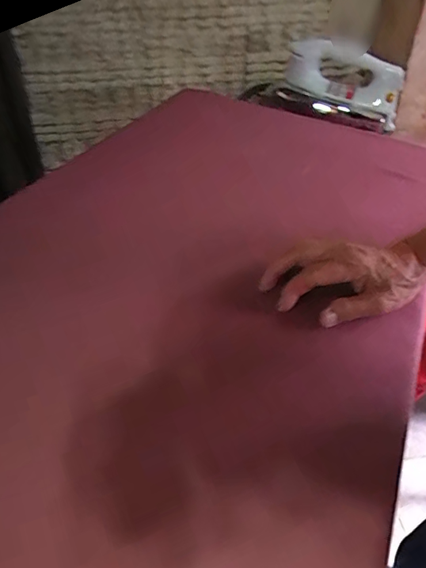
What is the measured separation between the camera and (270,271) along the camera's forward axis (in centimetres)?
40.7

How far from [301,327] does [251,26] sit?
78.2cm

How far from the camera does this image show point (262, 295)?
39.9 centimetres

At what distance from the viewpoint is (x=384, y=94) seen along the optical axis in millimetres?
746

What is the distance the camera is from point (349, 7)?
2.825ft

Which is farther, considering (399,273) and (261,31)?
(261,31)

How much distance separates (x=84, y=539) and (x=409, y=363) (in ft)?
0.922

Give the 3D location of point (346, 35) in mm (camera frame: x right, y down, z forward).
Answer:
(277, -517, 884)

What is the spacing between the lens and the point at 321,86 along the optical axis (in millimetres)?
795

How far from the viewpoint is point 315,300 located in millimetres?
384

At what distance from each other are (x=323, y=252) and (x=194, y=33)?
63.9 cm

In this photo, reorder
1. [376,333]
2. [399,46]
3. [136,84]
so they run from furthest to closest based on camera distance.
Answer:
[136,84], [399,46], [376,333]

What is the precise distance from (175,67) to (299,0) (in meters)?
0.278

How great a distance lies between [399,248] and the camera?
0.402 m

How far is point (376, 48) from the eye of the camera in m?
0.852

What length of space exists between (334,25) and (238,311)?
2.494 feet

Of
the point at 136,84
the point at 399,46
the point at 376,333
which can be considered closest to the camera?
the point at 376,333

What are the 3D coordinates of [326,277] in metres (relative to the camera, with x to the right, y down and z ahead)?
(0.102, -0.005, 0.383)

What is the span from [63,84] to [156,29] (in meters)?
0.208

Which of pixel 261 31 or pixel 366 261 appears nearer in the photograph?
pixel 366 261

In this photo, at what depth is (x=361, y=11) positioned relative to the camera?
88.2 cm

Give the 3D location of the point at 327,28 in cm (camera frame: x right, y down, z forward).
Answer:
(23.0, -51.5, 85.7)
